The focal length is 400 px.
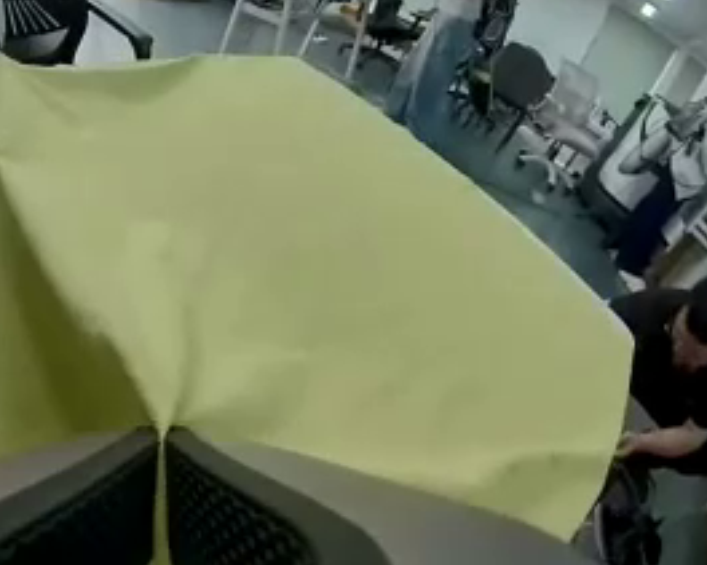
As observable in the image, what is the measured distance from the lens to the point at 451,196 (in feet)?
1.80

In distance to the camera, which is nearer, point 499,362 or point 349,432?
point 349,432

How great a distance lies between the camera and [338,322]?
0.33 metres

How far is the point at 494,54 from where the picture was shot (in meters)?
2.95

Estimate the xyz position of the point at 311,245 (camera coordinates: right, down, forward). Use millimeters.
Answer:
(-36, -34, 373)

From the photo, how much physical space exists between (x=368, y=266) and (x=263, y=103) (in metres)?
0.29

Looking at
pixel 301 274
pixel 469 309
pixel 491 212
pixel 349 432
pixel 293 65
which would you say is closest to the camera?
pixel 349 432

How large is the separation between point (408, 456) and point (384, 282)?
6.02 inches

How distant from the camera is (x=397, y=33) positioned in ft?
11.11

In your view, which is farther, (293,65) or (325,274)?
(293,65)

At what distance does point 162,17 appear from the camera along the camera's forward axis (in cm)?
276.8

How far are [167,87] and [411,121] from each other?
8.557 ft

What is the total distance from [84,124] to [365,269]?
322mm

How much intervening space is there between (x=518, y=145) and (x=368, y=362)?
3.90m

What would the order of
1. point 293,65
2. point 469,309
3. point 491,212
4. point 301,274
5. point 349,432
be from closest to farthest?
point 349,432, point 301,274, point 469,309, point 491,212, point 293,65

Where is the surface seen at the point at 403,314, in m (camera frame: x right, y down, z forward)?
(0.042, 0.027, 0.365)

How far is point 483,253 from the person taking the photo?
0.49m

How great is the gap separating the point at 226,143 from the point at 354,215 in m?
0.16

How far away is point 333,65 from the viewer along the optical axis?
333.5 cm

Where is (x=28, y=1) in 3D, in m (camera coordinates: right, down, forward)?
(-0.766, -0.743, 0.657)

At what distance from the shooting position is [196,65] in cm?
51.9

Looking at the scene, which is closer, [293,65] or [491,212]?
[491,212]

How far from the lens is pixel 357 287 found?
362mm
